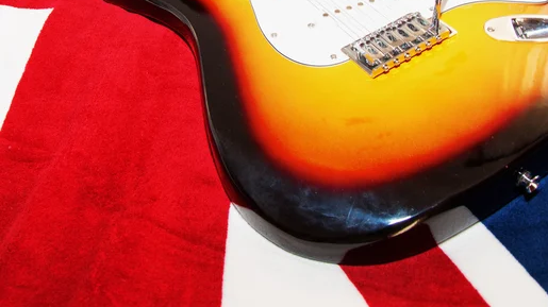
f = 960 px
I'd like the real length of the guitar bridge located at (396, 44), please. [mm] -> Around 87 mm
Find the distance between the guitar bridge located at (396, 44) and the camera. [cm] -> Around 82.2 cm
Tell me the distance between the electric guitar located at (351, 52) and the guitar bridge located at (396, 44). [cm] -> Around 3.9 cm
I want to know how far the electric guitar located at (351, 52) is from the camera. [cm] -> Around 82.1 cm
